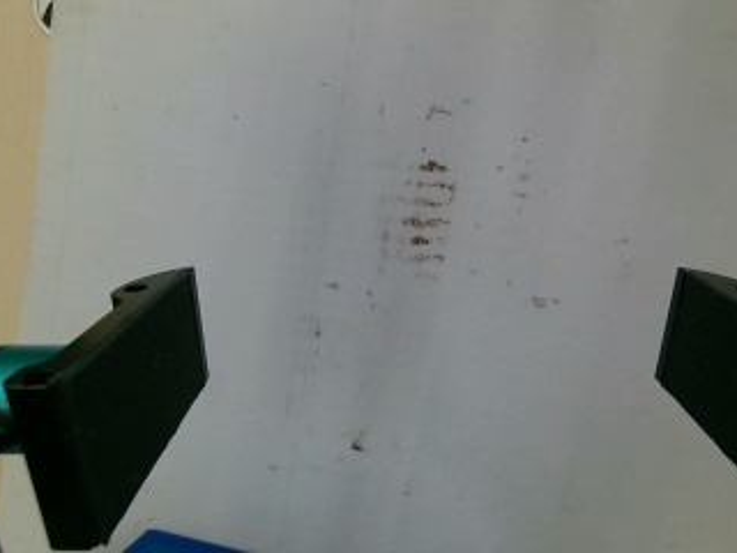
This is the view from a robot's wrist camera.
Camera-to-pixel (300, 459) range?
=> 32.2 centimetres
Along the viewing direction, how far away is pixel (648, 222)?
=> 28.3 centimetres
How far away does pixel (717, 56) sit from the point where this was shot?
=> 27.3 centimetres
In this picture, how far from the camera is pixel (406, 443)?
=> 31.1 centimetres
What distance separates pixel (394, 339) from the camera?
=> 30.9 centimetres
Distance from pixel (648, 222) to pixel (717, 56)?
=> 10.0 centimetres
Check whether the distance from the camera to pixel (514, 268) is below 60 centimetres. Yes or no?
=> yes
